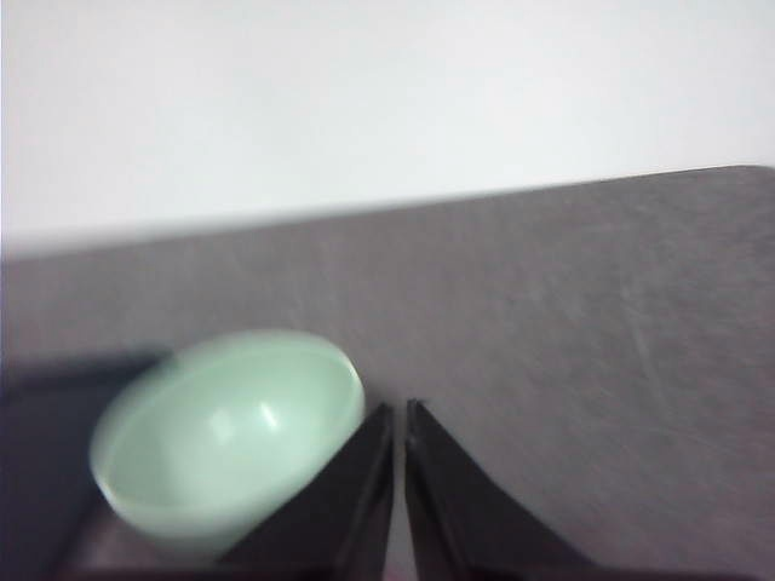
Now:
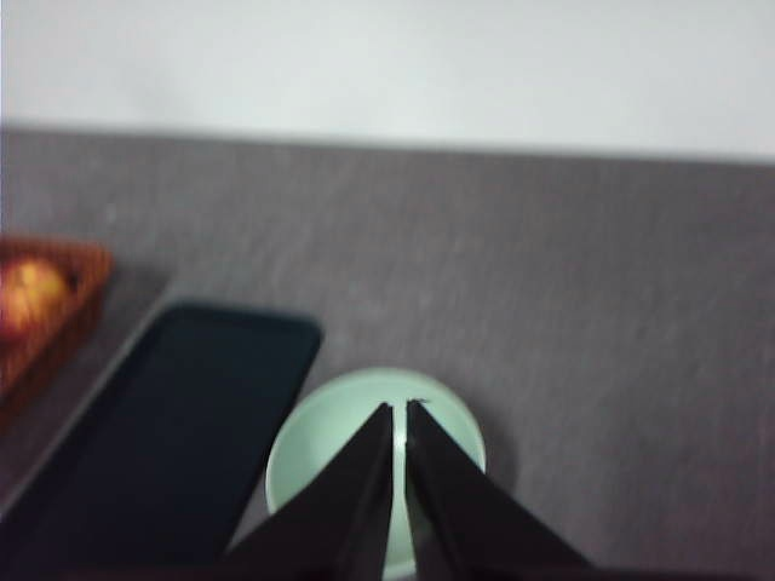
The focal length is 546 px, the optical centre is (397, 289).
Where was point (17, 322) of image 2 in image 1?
out of view
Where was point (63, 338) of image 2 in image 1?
out of view
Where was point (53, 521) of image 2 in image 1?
out of view
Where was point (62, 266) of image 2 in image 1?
out of view
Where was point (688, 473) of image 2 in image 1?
[581, 388]
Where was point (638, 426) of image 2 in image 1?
[524, 365]
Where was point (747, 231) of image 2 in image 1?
[584, 224]
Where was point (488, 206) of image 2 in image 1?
[352, 248]
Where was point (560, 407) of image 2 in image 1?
[444, 367]
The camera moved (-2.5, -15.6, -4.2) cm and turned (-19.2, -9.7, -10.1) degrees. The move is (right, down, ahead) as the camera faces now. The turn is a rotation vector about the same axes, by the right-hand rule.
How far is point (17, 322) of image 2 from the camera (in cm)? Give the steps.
Match in image 1: out of view, so can't triangulate
Estimated depth ≈ 45.0 cm
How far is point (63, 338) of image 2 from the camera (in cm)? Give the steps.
Match in image 1: out of view, so can't triangulate
Estimated depth ≈ 47.4 cm
